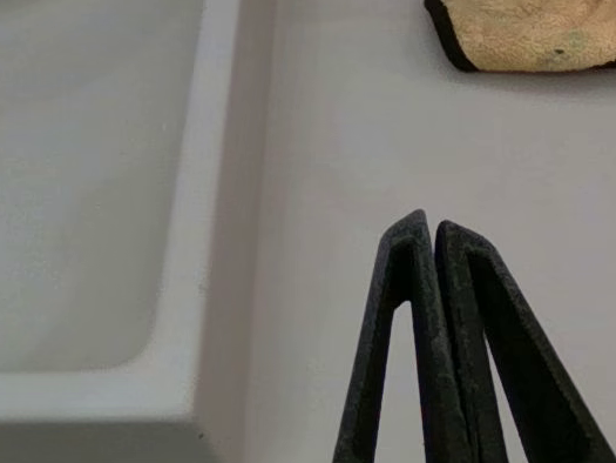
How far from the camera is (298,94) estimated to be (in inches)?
13.38

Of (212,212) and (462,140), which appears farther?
(462,140)

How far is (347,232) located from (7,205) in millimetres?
171

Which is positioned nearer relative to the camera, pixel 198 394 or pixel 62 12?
pixel 198 394

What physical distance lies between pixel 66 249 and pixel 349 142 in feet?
0.429

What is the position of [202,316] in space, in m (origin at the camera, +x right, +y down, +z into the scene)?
(-0.030, 0.025, 0.225)

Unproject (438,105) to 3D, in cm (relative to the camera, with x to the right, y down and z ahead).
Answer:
(5.7, -5.4, 32.6)

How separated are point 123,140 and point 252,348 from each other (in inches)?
5.57

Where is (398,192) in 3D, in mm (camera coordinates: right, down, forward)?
(37, -15, 302)

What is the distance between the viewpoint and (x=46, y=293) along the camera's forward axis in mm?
326

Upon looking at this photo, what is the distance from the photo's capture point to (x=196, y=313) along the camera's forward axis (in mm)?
225

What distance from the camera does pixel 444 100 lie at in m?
0.327

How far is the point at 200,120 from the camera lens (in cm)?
26.9

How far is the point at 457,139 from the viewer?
12.38 inches

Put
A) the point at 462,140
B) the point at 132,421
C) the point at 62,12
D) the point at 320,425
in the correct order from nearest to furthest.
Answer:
1. the point at 132,421
2. the point at 320,425
3. the point at 462,140
4. the point at 62,12

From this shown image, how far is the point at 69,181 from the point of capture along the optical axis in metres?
0.362

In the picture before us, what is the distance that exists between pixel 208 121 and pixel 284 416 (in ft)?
0.342

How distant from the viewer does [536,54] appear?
31.2 centimetres

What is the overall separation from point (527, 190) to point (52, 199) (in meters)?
0.214

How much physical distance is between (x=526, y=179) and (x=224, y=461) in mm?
161

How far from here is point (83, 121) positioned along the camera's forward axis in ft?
1.264

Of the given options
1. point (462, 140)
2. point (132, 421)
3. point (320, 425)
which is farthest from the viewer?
point (462, 140)

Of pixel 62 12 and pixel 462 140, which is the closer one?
pixel 462 140
